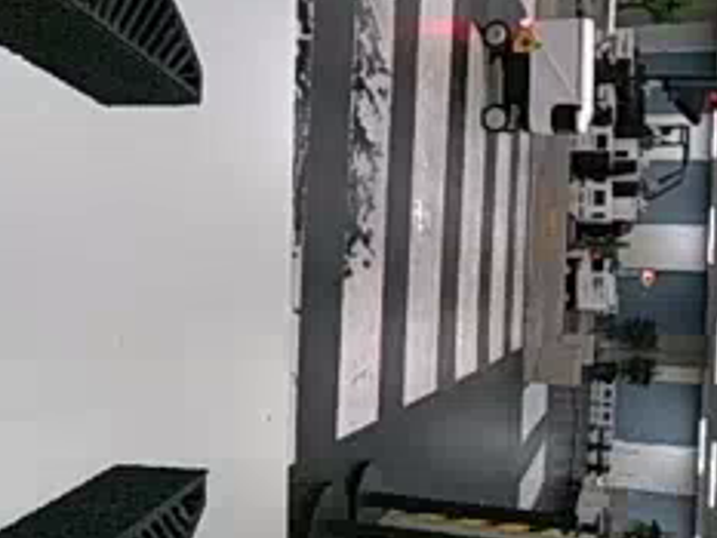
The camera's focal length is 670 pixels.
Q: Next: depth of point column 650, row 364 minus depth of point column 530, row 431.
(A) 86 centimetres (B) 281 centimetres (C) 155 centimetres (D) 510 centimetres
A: D
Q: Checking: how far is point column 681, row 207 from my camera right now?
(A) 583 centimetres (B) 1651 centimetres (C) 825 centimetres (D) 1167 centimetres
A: D
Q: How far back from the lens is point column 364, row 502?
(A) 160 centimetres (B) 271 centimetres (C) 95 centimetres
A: B
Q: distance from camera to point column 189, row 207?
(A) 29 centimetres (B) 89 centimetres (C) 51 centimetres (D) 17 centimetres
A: C
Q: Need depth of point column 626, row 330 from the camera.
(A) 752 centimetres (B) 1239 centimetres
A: B
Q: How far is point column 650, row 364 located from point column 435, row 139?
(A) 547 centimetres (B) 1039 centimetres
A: B
